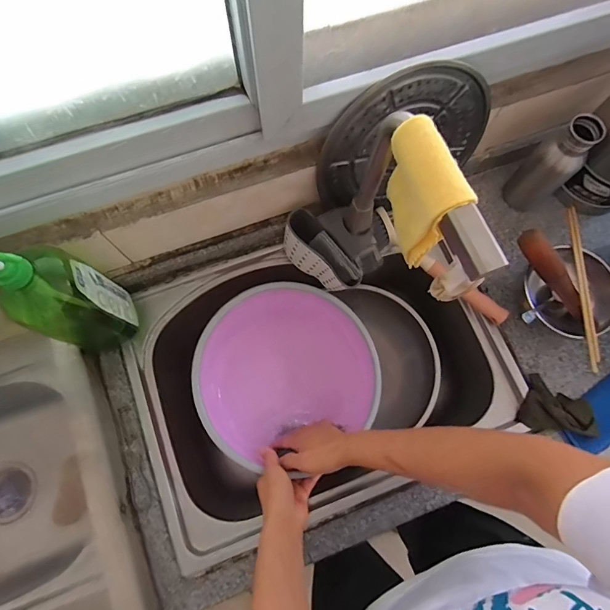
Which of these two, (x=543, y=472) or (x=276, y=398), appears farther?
(x=276, y=398)

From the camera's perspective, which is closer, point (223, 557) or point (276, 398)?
point (223, 557)

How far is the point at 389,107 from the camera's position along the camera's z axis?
1.693 ft

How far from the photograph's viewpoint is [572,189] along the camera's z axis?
2.300 feet

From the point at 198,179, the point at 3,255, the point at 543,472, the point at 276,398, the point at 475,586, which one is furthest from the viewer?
the point at 276,398

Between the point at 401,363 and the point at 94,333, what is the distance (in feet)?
1.823

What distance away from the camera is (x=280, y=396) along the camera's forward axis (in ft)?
2.209

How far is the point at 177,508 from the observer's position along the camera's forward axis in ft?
1.908

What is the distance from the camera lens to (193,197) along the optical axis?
54.0 centimetres

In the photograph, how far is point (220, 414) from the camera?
63.3 cm

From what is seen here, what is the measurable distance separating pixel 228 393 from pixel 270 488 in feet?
0.589

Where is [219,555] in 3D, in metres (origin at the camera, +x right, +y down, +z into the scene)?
(-0.124, 0.361, 0.574)

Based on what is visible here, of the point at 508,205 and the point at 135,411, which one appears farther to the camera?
the point at 508,205

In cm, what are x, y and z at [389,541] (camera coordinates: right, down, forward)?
(27.5, 76.8, 129.5)

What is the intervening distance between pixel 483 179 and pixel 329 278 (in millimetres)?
351

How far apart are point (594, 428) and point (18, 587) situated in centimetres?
109.9

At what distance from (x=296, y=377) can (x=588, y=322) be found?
0.455 metres

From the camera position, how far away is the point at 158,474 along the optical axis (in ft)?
1.939

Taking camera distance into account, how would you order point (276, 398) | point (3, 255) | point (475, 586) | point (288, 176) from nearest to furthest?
1. point (3, 255)
2. point (475, 586)
3. point (288, 176)
4. point (276, 398)

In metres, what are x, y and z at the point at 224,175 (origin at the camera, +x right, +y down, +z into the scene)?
(-0.109, -0.175, 0.541)

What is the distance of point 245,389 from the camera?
0.660 meters

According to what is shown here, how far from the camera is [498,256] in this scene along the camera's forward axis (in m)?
0.326

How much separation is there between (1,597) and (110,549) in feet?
1.599
